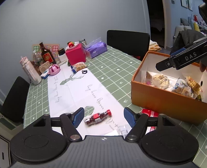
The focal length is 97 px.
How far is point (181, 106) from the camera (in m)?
0.208
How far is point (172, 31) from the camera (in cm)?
153.3
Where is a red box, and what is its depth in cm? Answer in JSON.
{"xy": [75, 54], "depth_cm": 61.9}
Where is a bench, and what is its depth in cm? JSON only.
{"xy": [116, 67], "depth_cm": 53.9}
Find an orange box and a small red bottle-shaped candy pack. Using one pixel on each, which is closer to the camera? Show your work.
Orange box: pixel (161, 99), depth ≈ 24.4 cm
Small red bottle-shaped candy pack: pixel (98, 117), depth ≈ 31.2 cm
Compare the depths: 24.4 < 31.2
Closer: orange box
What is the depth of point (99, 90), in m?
0.443
